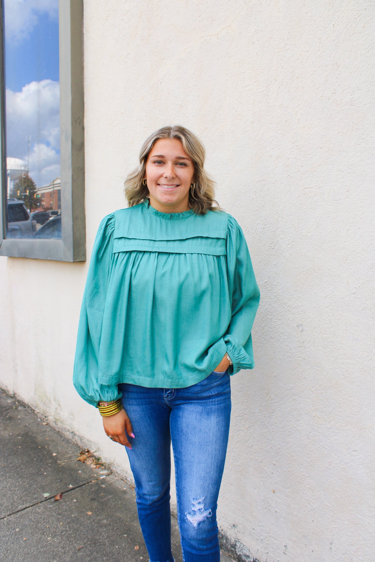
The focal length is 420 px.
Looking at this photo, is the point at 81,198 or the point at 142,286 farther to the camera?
the point at 81,198

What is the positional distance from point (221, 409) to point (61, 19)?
3078 mm

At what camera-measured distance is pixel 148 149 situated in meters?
1.69

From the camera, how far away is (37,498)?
2.73m

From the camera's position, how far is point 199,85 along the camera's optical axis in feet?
7.45

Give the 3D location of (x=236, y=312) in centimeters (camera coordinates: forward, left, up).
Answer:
(174, -20, -13)

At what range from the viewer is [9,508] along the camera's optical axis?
8.61 feet

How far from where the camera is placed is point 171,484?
2.64m

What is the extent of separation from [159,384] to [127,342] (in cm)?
21

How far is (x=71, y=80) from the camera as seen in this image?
3.07 metres

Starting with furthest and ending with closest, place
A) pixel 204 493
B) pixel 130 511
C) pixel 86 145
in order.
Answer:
pixel 86 145, pixel 130 511, pixel 204 493

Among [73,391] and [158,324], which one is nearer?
[158,324]

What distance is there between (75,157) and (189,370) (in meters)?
2.20

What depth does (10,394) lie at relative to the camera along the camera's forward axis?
4516 millimetres

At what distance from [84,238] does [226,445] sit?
209cm

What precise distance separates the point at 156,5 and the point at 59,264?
2.01 metres

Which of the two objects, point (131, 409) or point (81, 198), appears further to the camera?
point (81, 198)

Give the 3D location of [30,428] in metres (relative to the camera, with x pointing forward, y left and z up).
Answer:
(3.75, 1.41, -1.33)

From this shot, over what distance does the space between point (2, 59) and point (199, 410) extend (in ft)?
13.2

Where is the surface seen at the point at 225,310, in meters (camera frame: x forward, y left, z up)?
(1.64, -0.15, -0.12)

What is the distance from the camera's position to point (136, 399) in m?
1.66

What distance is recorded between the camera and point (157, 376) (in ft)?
5.23

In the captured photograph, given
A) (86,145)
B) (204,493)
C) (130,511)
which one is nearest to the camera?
(204,493)
